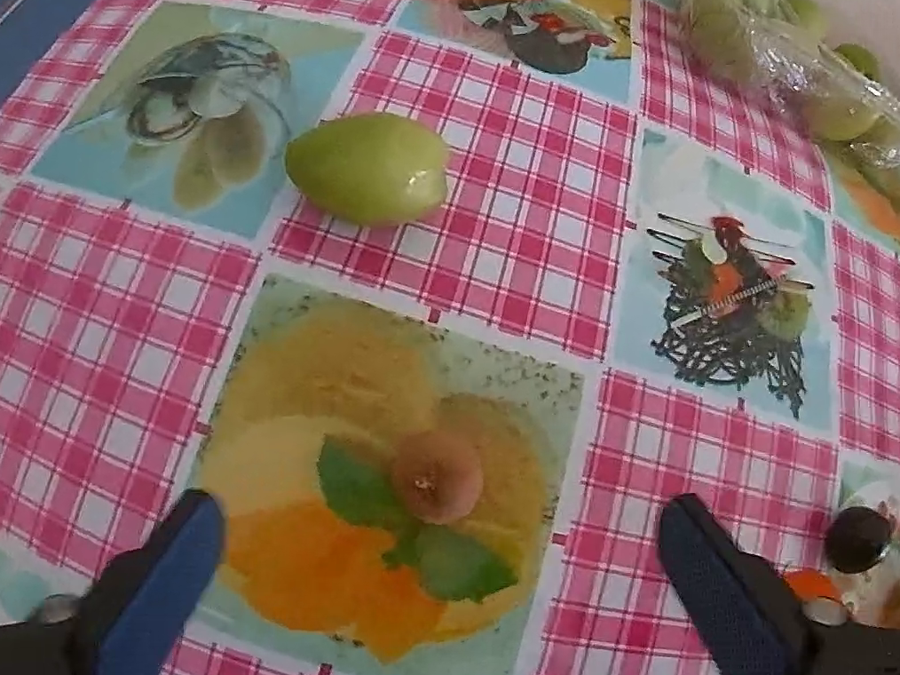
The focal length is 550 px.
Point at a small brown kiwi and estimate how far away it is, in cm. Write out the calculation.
Pixel: (435, 474)
Edges: (390, 477), (482, 477)
Size in the image = 482 - 390 = 92 px
Actual size ≈ 2.5 cm
Distance from the camera = focal length * actual size / size in the image = 550 * 2.5 / 92 = 14.9 cm
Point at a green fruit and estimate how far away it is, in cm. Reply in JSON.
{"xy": [375, 166], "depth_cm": 16.1}
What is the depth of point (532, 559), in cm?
15.8
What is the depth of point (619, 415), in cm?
17.9
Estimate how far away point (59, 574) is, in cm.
13.1
